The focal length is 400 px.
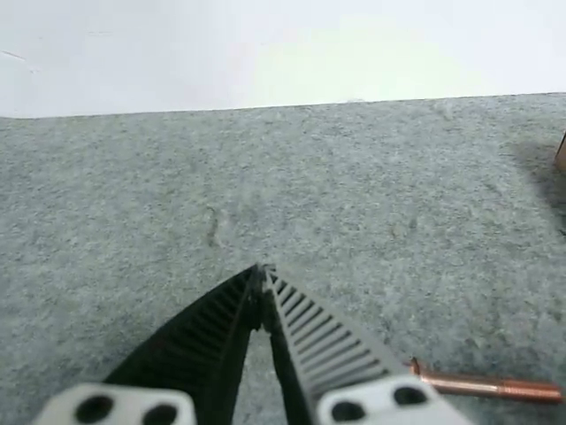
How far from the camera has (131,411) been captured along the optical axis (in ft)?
0.225

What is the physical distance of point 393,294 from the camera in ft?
0.796

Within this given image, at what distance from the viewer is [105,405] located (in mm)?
72

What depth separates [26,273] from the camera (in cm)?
28.4

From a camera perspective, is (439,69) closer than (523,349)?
No

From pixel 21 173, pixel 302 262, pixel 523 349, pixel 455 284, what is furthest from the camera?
pixel 21 173

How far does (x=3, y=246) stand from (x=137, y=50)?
0.781 feet

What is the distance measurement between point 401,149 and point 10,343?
32.9 cm

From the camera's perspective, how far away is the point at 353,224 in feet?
0.963

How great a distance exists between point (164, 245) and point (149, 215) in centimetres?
4.1

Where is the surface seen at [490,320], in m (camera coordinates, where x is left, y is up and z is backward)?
(-0.116, -0.060, -0.224)

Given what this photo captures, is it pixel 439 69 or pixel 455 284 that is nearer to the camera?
pixel 455 284

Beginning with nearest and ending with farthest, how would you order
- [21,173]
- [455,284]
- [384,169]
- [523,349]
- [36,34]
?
[523,349]
[455,284]
[384,169]
[21,173]
[36,34]

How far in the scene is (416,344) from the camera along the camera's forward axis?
216mm

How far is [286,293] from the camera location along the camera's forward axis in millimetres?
116

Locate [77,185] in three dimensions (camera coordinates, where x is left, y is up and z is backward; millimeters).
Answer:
(187, 25, -364)

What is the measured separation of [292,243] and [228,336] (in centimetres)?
18.9

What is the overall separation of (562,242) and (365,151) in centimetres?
16.7

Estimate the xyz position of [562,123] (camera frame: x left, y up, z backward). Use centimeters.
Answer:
(-26.2, 8.4, -37.4)

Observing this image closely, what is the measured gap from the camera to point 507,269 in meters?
0.250

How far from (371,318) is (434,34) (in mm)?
303

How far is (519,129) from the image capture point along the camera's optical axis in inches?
14.61
